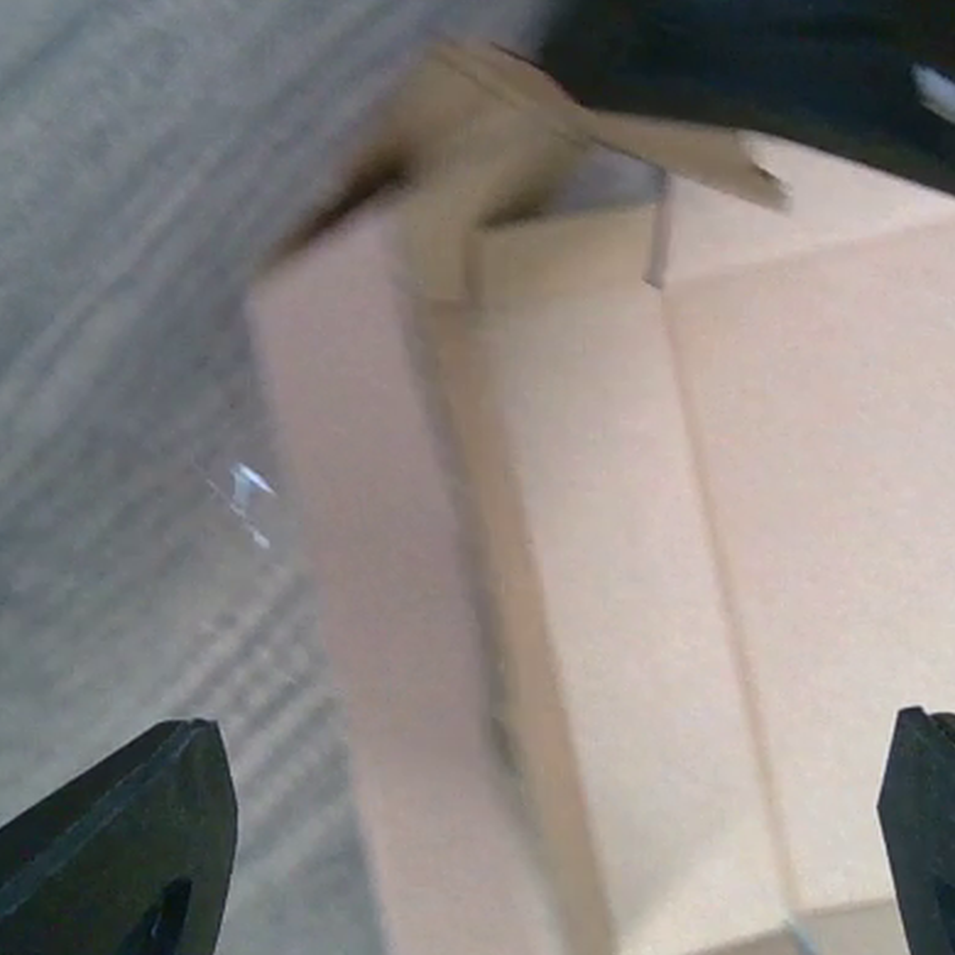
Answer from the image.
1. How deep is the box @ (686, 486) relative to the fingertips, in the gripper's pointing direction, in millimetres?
155 millimetres
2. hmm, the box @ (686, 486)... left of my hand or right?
Right
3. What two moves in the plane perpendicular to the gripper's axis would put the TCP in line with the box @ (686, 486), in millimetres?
Right by 35 millimetres and down by 52 millimetres
